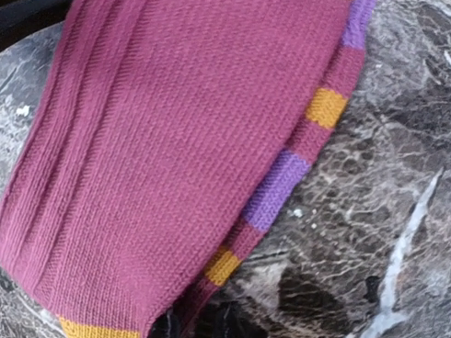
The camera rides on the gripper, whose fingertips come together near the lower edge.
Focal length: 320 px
**What's the camera's distance to the sock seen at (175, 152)?**
8.4 cm

**Quick one: lateral offset from the jaws to the sock?**
0.6 cm left

